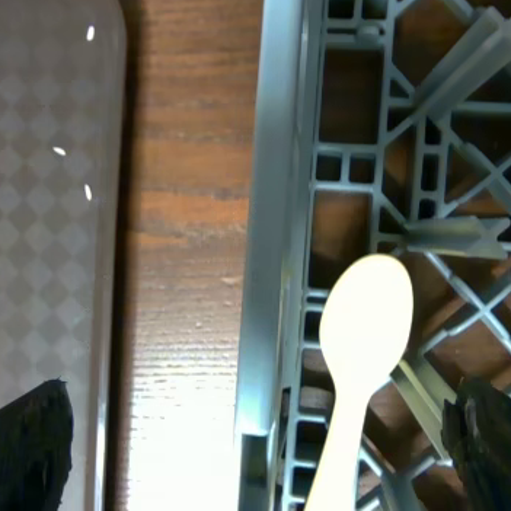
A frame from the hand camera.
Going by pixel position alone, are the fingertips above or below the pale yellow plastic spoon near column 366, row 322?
Below
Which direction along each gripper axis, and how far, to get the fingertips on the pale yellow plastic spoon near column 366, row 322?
Right 4.1 cm, down 2.6 cm, forward 7.5 cm
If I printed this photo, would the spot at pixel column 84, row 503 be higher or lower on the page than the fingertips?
Lower
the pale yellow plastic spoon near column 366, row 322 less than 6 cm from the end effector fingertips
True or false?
False
